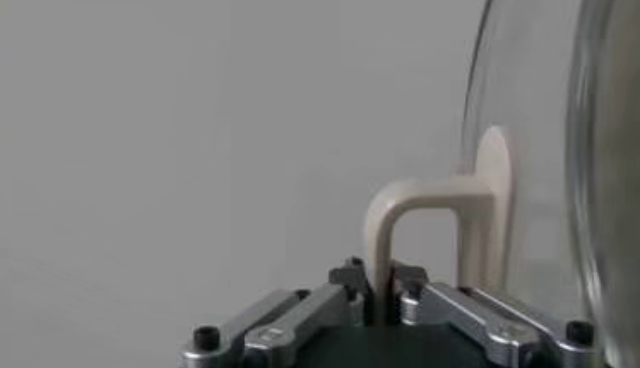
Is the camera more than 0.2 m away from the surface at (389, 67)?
yes
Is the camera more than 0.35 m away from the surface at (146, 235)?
yes
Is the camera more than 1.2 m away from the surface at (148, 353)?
no
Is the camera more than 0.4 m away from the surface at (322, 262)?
yes
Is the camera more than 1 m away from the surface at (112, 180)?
no
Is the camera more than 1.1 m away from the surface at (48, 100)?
no
